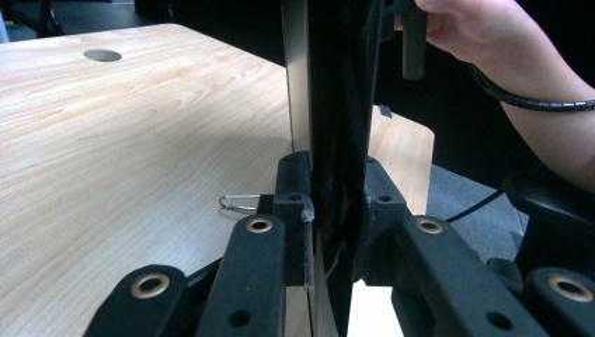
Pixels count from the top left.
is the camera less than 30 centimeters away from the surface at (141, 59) no
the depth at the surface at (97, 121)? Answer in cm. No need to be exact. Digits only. 33
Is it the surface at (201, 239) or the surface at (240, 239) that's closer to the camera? surface at (240, 239)
